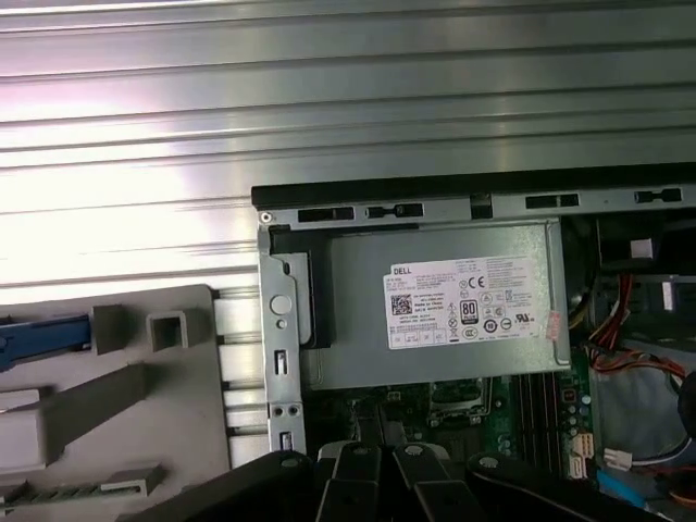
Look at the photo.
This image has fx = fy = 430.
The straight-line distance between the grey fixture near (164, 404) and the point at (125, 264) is 5 in.
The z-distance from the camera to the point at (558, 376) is 14 in.
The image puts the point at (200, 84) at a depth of 15 in.
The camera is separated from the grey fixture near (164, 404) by 14 in.
